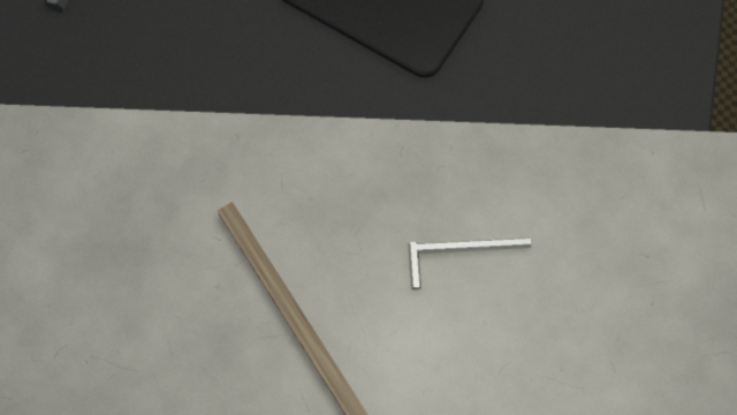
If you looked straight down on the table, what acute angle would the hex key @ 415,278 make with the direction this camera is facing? About 86°
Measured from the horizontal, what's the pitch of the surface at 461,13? About 0°
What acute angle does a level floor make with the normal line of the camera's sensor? About 69°
